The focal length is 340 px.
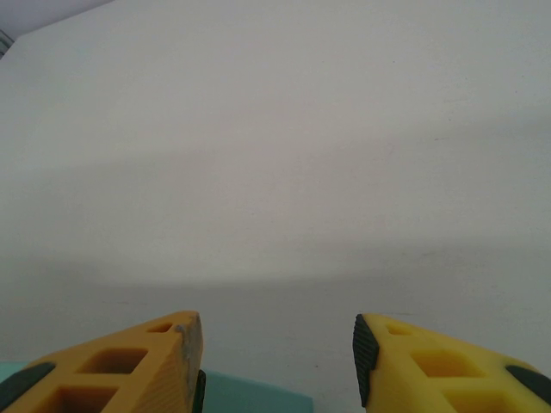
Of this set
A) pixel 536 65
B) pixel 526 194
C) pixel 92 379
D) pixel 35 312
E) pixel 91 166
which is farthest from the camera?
pixel 91 166

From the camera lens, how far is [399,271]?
18.5 cm

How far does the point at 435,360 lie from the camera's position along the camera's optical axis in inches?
2.83

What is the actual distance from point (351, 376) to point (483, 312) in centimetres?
7.1

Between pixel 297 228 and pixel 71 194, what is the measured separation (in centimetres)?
25.2

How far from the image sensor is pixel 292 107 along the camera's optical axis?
11.13 inches

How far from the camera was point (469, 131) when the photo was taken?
0.211m

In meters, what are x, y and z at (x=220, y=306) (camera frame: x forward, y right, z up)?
(0.214, -0.036, -0.064)

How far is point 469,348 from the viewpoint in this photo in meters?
0.071

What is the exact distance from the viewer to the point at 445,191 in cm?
19.7

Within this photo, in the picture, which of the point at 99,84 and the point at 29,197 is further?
the point at 99,84

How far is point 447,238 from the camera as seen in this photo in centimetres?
18.4

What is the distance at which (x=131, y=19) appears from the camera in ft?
1.689

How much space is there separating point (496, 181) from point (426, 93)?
0.084 m

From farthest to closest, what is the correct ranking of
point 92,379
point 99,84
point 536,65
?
point 99,84
point 536,65
point 92,379

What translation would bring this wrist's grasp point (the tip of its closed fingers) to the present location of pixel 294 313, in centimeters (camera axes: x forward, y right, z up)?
(10.1, 0.9, -2.7)

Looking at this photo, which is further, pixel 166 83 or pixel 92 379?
pixel 166 83

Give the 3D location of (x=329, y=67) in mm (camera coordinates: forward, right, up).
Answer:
(290, 45, 120)

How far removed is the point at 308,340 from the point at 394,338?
118 millimetres

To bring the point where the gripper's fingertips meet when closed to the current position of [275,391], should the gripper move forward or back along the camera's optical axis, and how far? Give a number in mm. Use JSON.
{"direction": "forward", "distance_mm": 83}

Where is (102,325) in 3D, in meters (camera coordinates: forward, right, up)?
(0.242, -0.127, -0.087)

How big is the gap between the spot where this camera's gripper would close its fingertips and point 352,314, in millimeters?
100

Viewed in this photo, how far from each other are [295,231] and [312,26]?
0.224 meters

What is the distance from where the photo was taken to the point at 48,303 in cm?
27.3

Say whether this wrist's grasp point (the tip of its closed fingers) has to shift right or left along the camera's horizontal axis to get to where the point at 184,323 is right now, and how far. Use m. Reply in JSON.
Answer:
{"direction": "left", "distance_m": 0.024}

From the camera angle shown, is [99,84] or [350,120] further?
[99,84]

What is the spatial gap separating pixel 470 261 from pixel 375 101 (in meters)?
0.136
